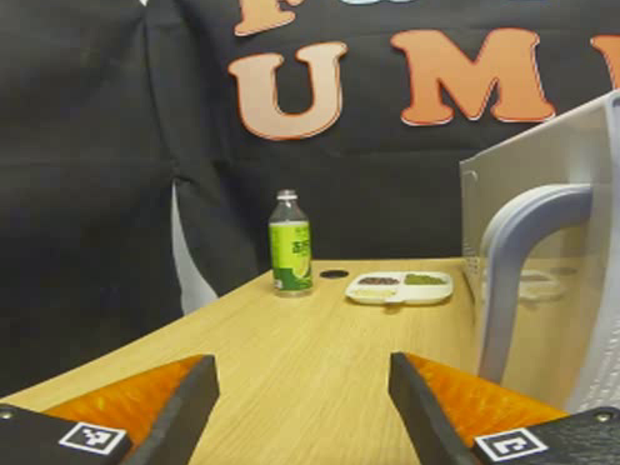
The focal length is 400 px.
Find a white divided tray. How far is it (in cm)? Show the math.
Location: (364, 293)
Endpoints: (346, 287), (453, 287)
Size in the image = 453 - 346 = 107 px
True size ≈ 17.1 cm
Depth = focal length × true size / size in the image = 400 × 17.1 / 107 = 63.9 cm
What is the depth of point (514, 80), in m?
0.76
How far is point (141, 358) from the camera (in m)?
0.38
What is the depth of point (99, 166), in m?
0.86
